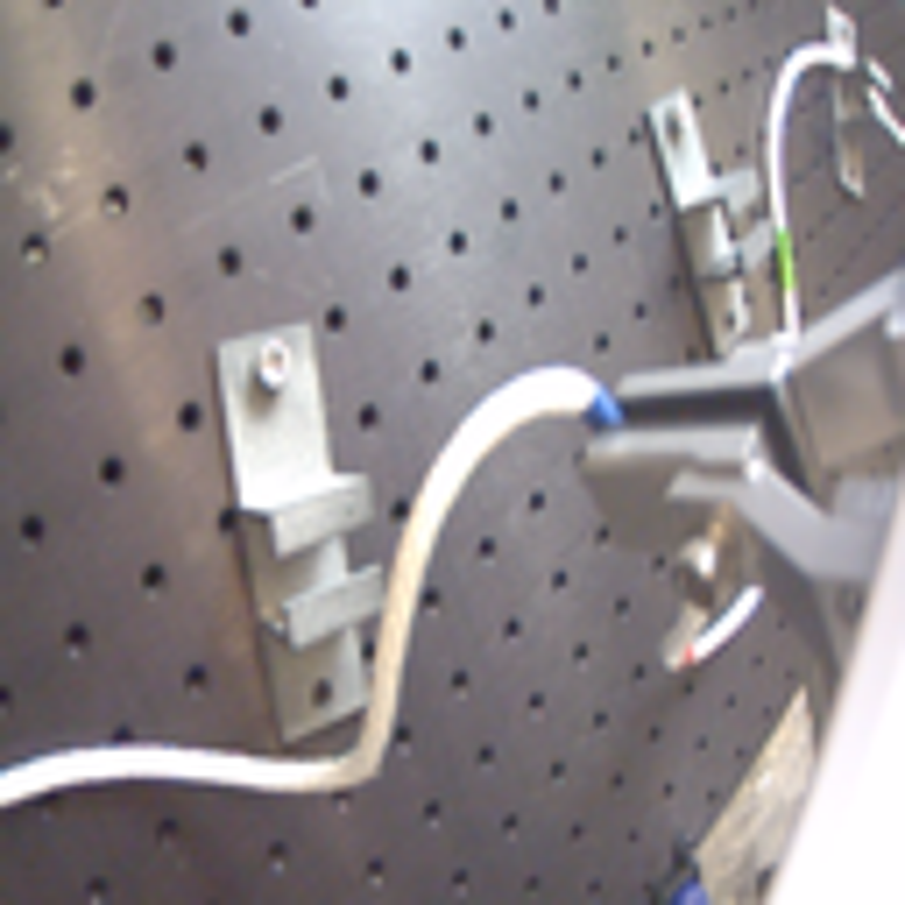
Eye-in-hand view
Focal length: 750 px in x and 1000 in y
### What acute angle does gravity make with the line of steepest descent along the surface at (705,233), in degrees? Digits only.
86

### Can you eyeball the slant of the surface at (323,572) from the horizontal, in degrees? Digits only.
5

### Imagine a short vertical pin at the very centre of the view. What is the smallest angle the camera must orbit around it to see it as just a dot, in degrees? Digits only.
33

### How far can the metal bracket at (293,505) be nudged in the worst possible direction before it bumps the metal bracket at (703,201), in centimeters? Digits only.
16.3

